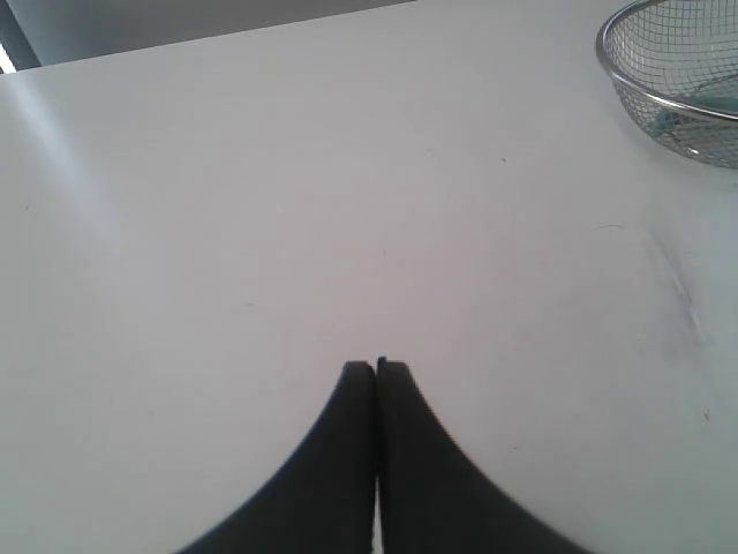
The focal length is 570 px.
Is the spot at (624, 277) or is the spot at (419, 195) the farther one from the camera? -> the spot at (419, 195)
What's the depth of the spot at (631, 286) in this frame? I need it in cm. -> 30.1 centimeters
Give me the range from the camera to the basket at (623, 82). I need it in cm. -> 34.7 centimeters
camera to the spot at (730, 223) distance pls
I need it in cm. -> 32.8 centimeters
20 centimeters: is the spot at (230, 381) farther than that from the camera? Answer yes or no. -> yes
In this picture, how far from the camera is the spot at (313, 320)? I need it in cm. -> 30.9 centimeters
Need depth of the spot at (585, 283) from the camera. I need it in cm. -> 30.7 centimeters
